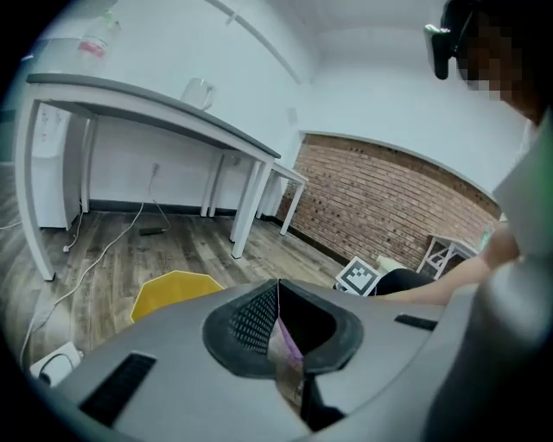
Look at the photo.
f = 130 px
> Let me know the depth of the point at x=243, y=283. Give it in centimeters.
about 69.0 cm
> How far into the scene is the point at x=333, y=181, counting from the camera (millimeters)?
about 1475 mm
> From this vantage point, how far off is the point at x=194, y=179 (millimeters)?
about 1085 mm
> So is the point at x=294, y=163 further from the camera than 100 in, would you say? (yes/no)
no
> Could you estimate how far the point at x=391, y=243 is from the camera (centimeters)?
about 109.3 cm
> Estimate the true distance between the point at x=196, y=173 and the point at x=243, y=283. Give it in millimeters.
about 1043 mm
